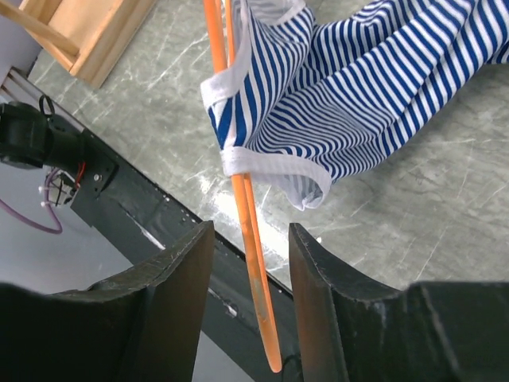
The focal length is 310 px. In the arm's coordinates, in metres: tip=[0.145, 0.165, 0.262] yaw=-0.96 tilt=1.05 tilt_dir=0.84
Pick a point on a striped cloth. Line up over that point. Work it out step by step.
Striped cloth: pixel (315, 101)
Going straight down, the gripper lands at: (336, 228)
Gap right in the image: about -0.006 m
Gap up in the image: about 0.137 m
Image right, in the arm's axes = (cos(yaw), sin(yaw)) = (cos(-0.96), sin(-0.96)) = (0.574, -0.819)
Image up, in the arm's axes = (-sin(yaw), cos(yaw)) = (0.819, 0.574)
Move = gap right * image right + gap up * image up = -0.006 * (0.574, -0.819) + 0.137 * (0.819, 0.574) = (0.109, 0.084) m
New position = tip + move = (0.145, 0.165) + (0.109, 0.084) = (0.254, 0.249) m
Distance to move = sqrt(0.109^2 + 0.084^2) = 0.138 m
Already lined up (within 0.02 m)? 0.138 >= 0.02, so no
